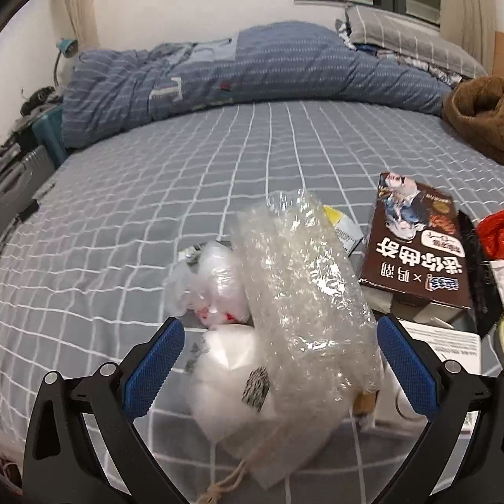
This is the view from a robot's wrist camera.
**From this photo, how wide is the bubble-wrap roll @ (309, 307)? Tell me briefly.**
6.1 cm, roughly.

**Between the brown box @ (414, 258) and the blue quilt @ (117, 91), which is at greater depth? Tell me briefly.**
Looks like the blue quilt.

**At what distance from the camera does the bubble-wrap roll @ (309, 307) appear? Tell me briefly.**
Roughly 12.1 cm from the viewpoint.

